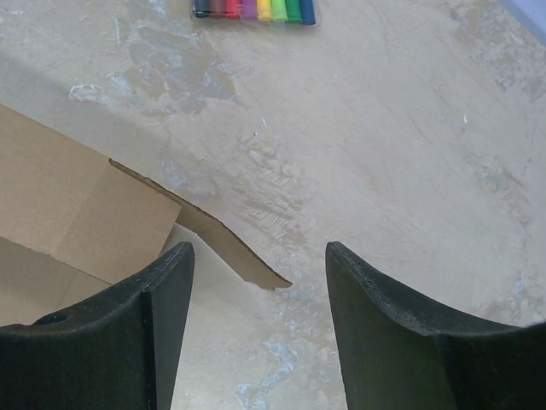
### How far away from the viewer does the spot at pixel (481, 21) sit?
Around 38.4 cm.

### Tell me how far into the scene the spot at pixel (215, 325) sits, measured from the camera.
Roughly 26.4 cm from the viewpoint.

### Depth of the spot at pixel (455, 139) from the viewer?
That's 35.6 cm.

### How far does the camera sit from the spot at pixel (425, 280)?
The camera is 32.8 cm from the spot at pixel (425, 280).

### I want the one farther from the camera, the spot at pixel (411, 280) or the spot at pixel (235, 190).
The spot at pixel (411, 280) is further.

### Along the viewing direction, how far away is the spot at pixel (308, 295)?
That's 29.0 cm.

